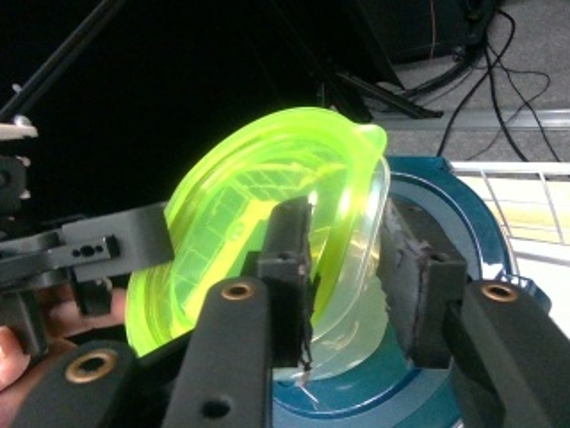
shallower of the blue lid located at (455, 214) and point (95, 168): the blue lid located at (455, 214)
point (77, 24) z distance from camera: 98cm
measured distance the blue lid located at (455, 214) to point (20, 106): 108cm
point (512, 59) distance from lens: 138cm
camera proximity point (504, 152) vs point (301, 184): point (301, 184)
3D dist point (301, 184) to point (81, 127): 107cm
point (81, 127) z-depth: 104cm
